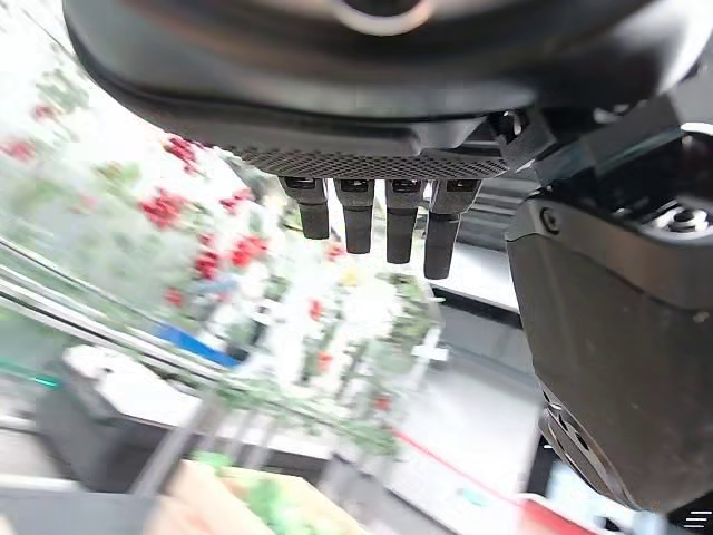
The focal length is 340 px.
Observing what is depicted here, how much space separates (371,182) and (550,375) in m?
0.085

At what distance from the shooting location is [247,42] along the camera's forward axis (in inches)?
1.67

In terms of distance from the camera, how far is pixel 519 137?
0.057 meters

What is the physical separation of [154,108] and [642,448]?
117 millimetres

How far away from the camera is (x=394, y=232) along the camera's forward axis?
18.8 centimetres

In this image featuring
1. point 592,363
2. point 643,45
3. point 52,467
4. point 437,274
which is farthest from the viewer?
point 52,467

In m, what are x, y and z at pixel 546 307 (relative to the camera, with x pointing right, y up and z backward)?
(0.040, -0.006, -0.078)

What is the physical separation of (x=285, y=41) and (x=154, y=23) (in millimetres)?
16

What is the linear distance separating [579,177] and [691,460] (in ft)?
0.221

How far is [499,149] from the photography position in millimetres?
62

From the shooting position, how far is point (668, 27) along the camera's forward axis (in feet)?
0.135

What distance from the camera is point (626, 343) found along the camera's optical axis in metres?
0.066

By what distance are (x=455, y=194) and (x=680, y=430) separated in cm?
9.9

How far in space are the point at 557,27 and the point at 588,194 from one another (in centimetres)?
2.9

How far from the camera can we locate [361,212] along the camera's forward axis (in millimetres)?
163

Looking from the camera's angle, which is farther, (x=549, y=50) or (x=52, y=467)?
(x=52, y=467)

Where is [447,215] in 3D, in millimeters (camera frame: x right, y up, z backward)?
(35, 30, -161)

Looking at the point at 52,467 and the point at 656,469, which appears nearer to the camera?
the point at 656,469

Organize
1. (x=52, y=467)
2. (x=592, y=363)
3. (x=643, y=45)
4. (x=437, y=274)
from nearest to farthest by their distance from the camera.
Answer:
(x=643, y=45), (x=592, y=363), (x=437, y=274), (x=52, y=467)

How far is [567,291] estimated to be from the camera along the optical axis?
0.071 m

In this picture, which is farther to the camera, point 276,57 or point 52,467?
point 52,467

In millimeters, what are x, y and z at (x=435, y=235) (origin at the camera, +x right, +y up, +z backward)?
(32, 23, -176)

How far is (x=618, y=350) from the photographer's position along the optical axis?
68 millimetres
